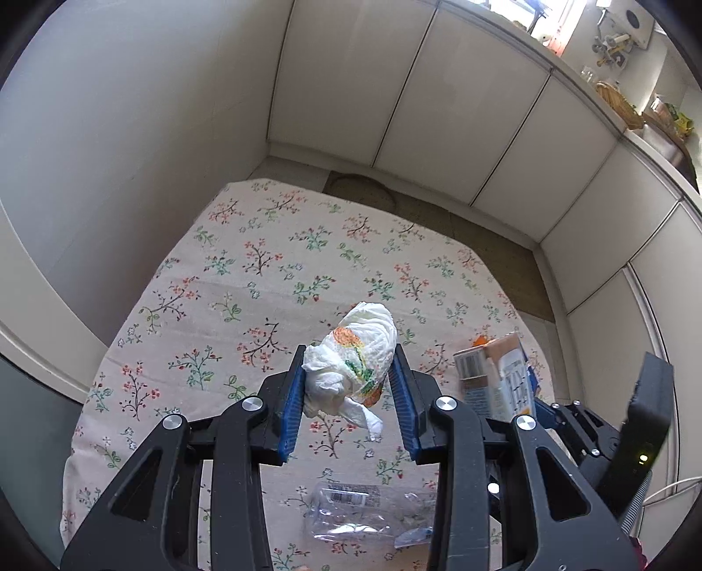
<question>depth of the spot at pixel x=296, y=395
Report lengths in cm.</question>
<answer>8.6 cm</answer>
<question>depth of the spot at pixel x=472, y=83
Report lengths in cm.</question>
<answer>57.6 cm</answer>
<question>depth of the spot at pixel x=448, y=403
Report lengths in cm.</question>
<answer>7.4 cm</answer>
<question>depth of the spot at pixel x=556, y=328
Report lengths in cm.</question>
<answer>82.3 cm</answer>
<question>depth of the spot at pixel x=337, y=337
Report lengths in cm.</question>
<answer>11.9 cm</answer>
<question>depth of the spot at pixel x=469, y=345
Report lengths in cm.</question>
<answer>33.4 cm</answer>
<question>Estimate the distance from the camera to the spot at pixel x=555, y=194. Report lengths in cm.</question>
<answer>78.8 cm</answer>
